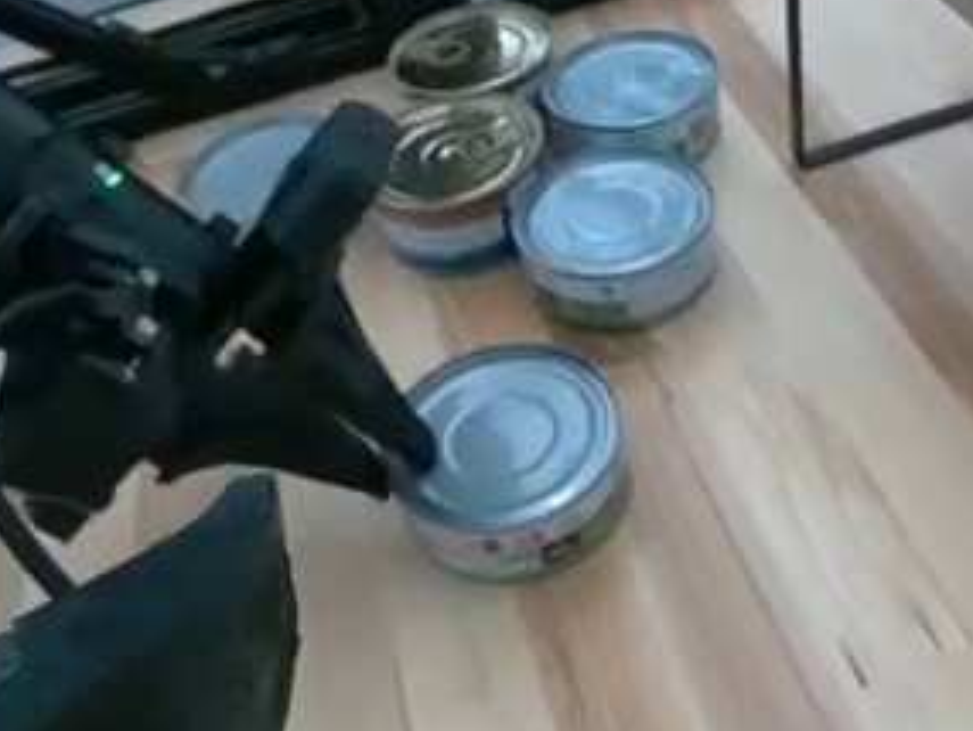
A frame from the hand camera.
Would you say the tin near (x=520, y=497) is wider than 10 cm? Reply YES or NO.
NO
